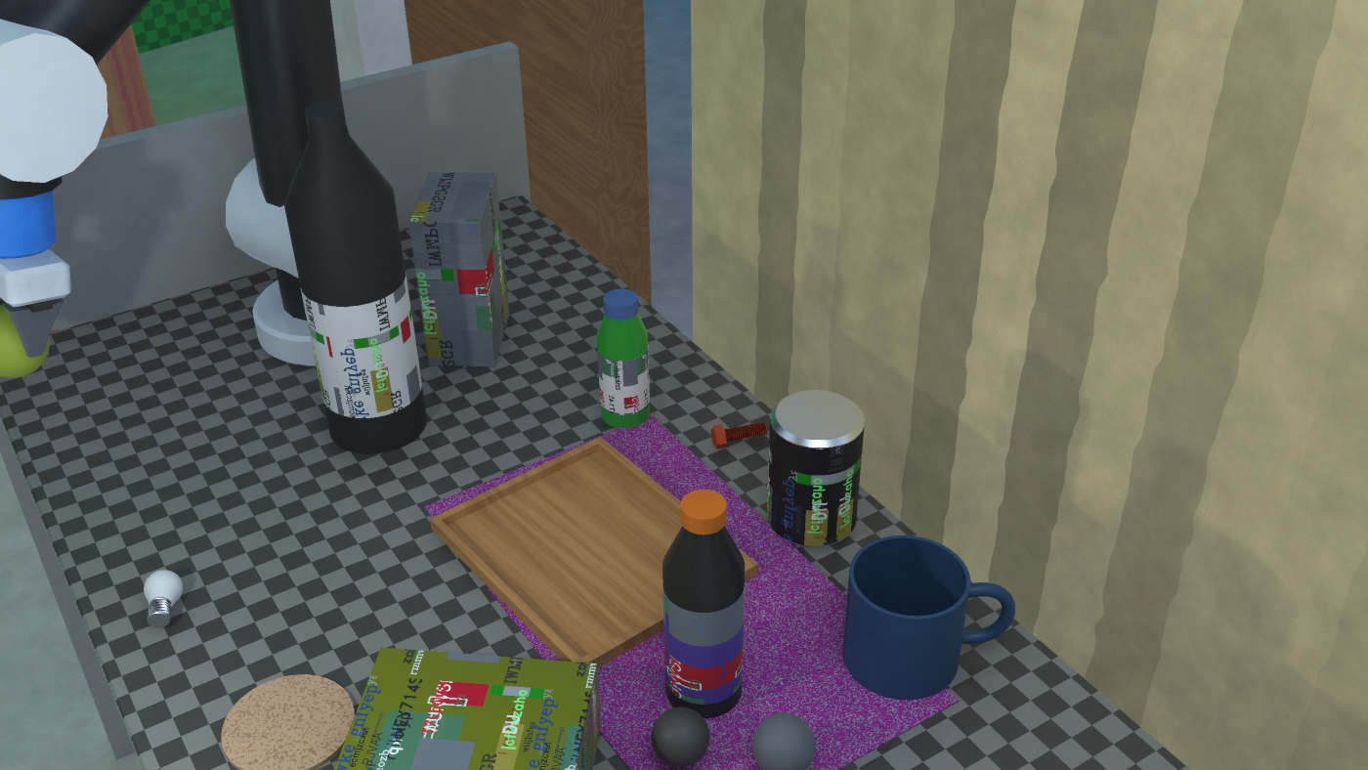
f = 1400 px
Along the viewing direction, how far away is the bottle at pixel x=355, y=289 in centimeters? Round it. Return JSON.
Answer:
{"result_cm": 114}
How far is the ball at pixel x=784, y=743 from where the picture was taken in centimeters? Round it. Return JSON.
Answer:
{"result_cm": 92}
What's the range from the camera to the bolt at pixel x=736, y=433 in centimeters? Round it. Return JSON.
Answer:
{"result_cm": 124}
